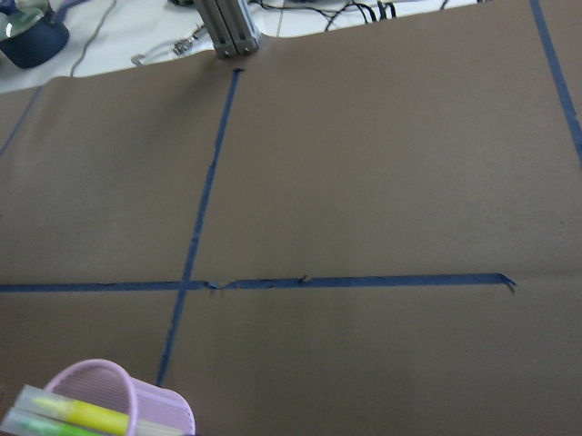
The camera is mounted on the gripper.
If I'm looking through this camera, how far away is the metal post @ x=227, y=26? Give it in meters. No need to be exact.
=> 0.60 meters
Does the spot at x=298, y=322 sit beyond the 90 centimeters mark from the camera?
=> No
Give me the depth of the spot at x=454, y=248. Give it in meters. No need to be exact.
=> 0.39 meters
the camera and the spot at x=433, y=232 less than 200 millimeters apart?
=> No
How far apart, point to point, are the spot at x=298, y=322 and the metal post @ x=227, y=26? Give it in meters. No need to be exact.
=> 0.43 meters
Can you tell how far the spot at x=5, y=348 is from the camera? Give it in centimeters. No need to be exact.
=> 47 centimeters
